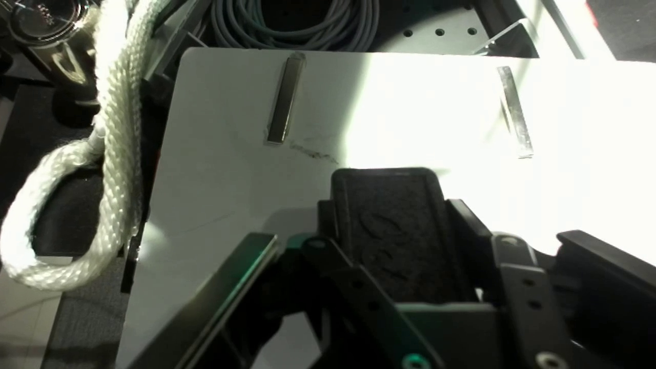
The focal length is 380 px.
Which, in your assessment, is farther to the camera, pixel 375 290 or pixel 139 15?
pixel 139 15

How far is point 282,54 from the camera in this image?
0.810 feet

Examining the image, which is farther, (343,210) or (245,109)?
(245,109)

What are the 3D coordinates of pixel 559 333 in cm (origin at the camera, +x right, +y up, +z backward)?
(4.8, -3.1, -7.8)

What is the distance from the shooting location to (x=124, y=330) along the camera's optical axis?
7.89 inches

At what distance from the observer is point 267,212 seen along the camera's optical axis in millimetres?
214

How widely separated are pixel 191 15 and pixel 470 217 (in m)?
0.247

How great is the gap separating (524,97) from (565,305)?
14.8 cm

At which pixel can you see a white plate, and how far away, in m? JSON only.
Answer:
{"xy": [215, 175], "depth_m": 0.224}

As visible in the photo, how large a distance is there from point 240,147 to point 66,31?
0.472 feet

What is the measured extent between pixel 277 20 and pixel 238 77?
9.9 cm

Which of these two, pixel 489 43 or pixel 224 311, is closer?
pixel 224 311

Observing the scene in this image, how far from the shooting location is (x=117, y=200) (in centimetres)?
23.8

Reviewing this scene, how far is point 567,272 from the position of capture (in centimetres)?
11.6

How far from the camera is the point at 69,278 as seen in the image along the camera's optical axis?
0.246 meters

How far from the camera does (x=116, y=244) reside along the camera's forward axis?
246 mm

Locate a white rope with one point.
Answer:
(118, 169)

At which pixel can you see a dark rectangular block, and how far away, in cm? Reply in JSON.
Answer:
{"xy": [387, 205], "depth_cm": 15.8}

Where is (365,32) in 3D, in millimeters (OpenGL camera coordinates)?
(29, 118, -290)

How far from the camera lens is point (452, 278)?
13.9 centimetres
